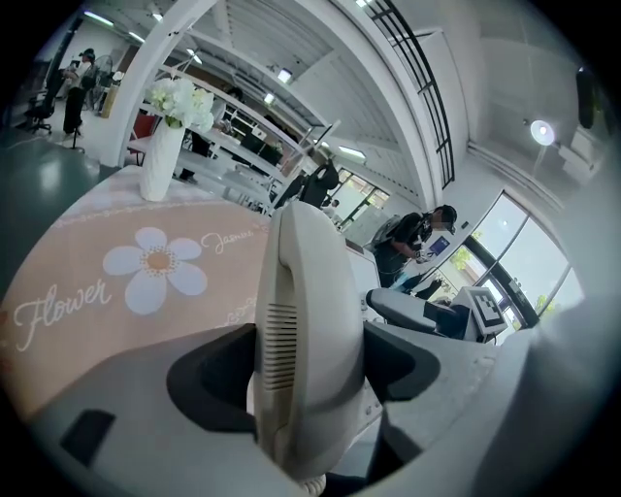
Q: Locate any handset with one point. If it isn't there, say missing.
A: (x=309, y=319)
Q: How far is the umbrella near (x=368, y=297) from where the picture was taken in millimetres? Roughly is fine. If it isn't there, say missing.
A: missing
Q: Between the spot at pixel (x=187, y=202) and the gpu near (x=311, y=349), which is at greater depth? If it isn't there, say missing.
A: missing
